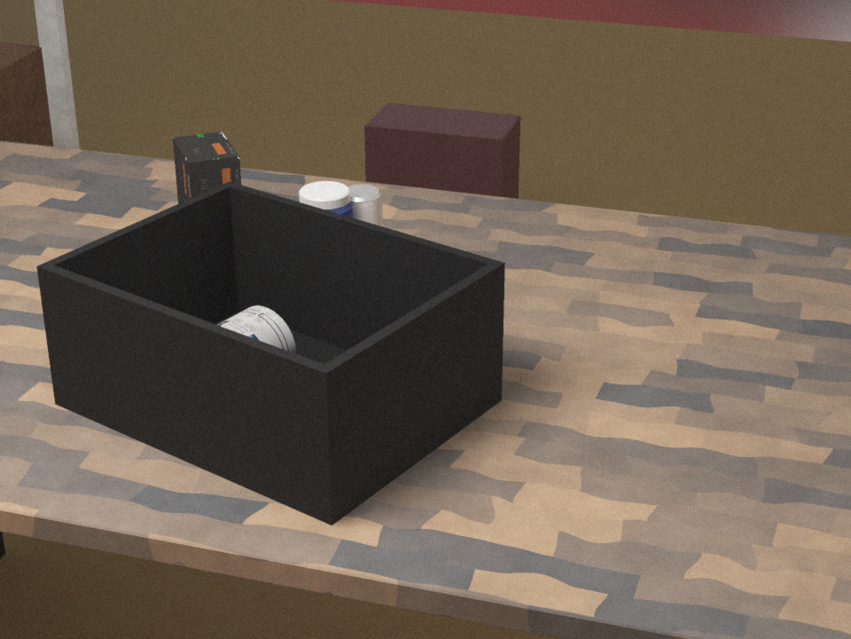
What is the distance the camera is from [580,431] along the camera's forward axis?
1602mm

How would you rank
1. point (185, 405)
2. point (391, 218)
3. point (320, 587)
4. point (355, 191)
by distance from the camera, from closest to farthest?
1. point (320, 587)
2. point (185, 405)
3. point (355, 191)
4. point (391, 218)

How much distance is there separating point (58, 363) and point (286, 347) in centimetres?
25.0

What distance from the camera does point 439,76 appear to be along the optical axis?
548.6cm

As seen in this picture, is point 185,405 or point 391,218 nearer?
point 185,405

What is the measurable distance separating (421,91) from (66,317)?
3.853 metres

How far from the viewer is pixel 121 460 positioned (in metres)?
1.553

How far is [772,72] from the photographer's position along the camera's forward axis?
5.524 meters

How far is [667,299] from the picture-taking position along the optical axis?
1.889 m

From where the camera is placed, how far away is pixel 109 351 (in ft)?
5.113

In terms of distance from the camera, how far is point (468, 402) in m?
1.602

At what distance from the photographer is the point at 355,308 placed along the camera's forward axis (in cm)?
172.9

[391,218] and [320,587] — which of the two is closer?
[320,587]

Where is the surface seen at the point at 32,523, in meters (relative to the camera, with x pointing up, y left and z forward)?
(-0.202, 0.390, 1.469)

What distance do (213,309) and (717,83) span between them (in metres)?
3.917

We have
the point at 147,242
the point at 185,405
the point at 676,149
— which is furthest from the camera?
the point at 676,149

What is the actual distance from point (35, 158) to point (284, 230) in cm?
75.7

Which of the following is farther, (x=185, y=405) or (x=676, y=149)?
(x=676, y=149)

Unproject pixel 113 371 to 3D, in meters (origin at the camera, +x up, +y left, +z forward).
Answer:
(-0.055, 0.331, 1.568)

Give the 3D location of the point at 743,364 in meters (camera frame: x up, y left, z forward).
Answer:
(-0.052, -0.372, 1.736)

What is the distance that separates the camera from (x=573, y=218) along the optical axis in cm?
212.2

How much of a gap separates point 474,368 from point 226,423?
0.916 ft

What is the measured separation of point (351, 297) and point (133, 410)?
0.298 meters
